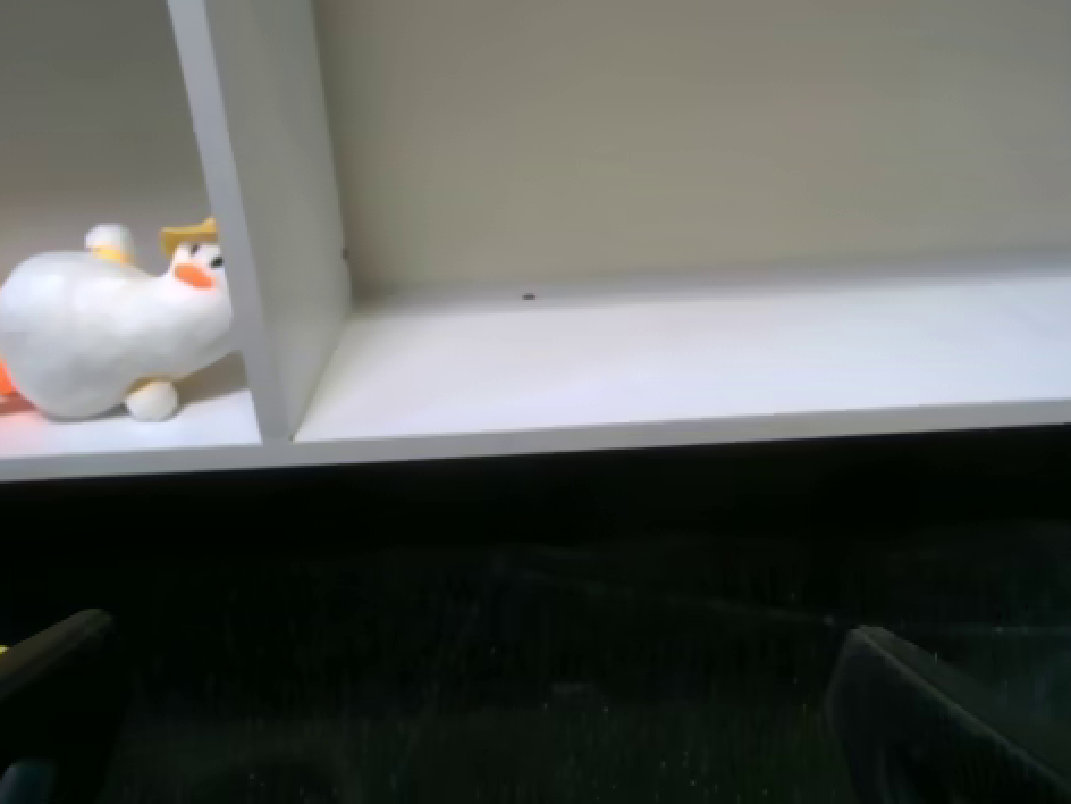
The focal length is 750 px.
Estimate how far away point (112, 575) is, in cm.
38.7
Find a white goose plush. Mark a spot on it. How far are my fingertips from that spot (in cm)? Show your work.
Where the fingertips would meet: at (481, 630), depth ≈ 9.9 cm
White goose plush: at (107, 330), depth ≈ 31.7 cm
Forward = object depth - fingertip depth = 31.7 - 9.9 = 21.8 cm
Right of the fingertips ≈ -15.9 cm
Down from the fingertips ≈ -6.1 cm
Distance = √(forward² + right² + down²) = √(21.8² + (-15.9)² + (-6.1)²) = 27.7 cm
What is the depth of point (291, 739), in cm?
29.0
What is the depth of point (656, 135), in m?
0.446
